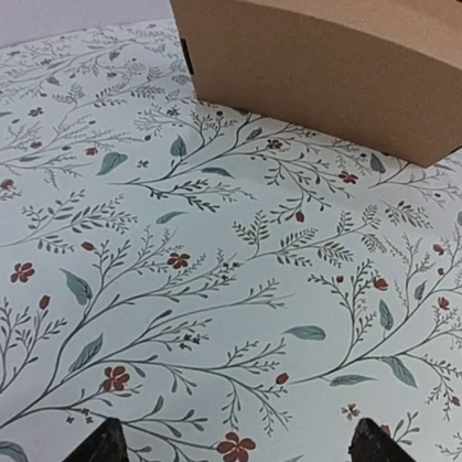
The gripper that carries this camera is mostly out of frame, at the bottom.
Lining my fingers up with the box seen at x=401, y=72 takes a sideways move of 11 cm right.
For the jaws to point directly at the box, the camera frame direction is up.
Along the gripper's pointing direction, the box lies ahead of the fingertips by 20 cm.
